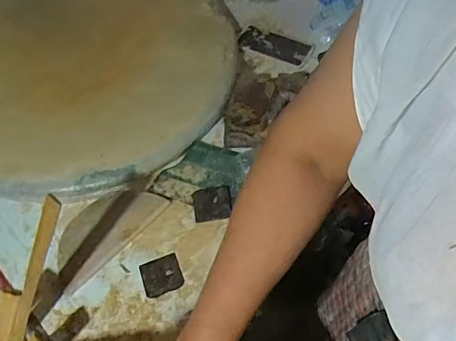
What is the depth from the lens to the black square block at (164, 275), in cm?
73.2
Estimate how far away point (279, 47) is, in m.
1.000
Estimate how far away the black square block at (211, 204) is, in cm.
79.5
